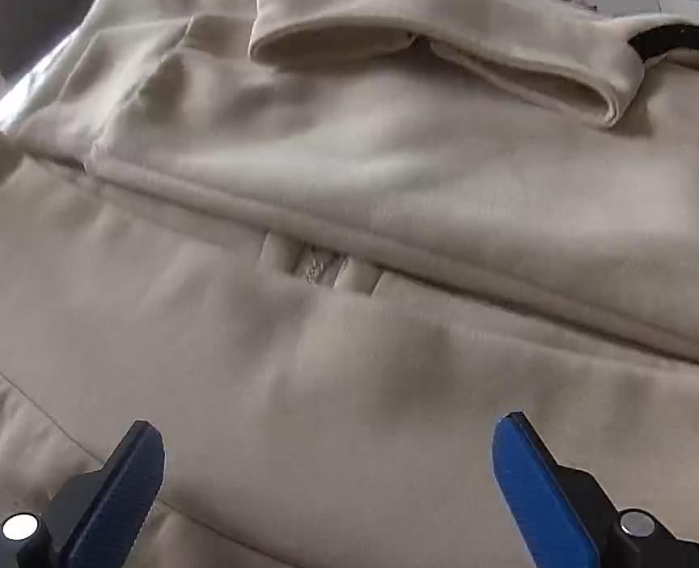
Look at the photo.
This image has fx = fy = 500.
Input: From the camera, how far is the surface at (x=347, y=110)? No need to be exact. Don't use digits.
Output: Two hundred nineteen millimetres.
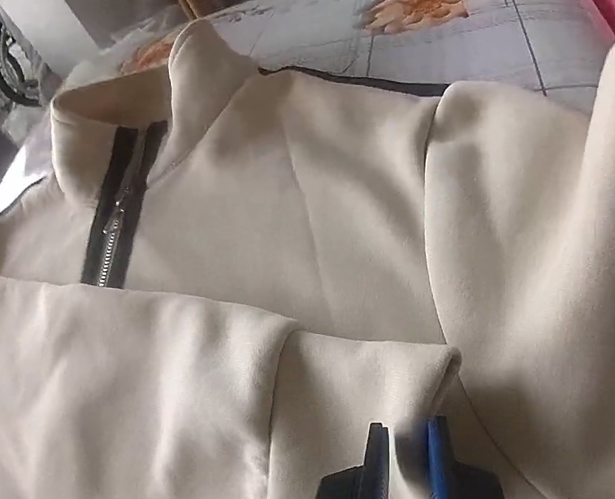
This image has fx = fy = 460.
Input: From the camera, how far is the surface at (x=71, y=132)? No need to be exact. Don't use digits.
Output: Two hundred eighty-nine millimetres.
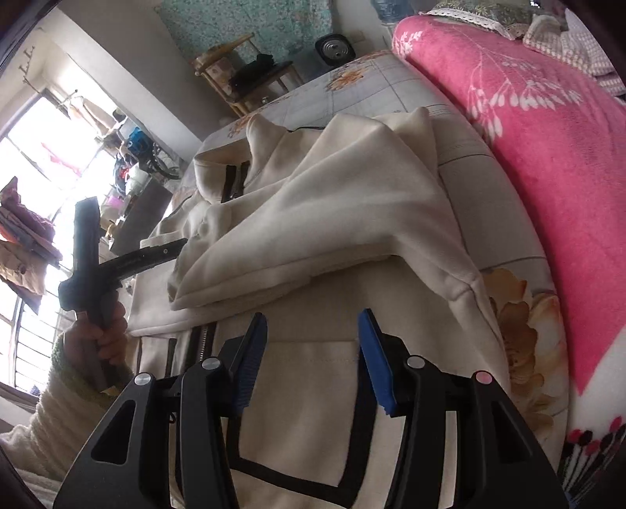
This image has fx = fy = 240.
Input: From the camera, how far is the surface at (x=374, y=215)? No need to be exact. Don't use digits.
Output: One hundred thirty-one millimetres.
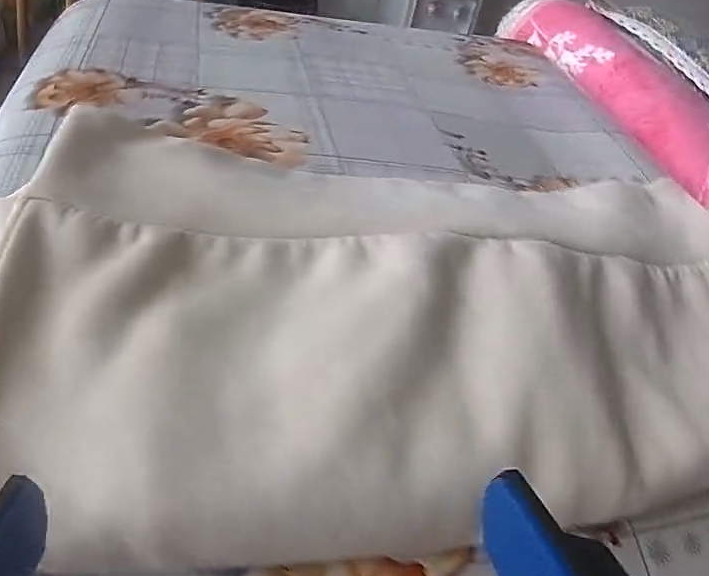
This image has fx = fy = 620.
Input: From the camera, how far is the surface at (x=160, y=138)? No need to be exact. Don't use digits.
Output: Three hundred twenty-three millimetres.
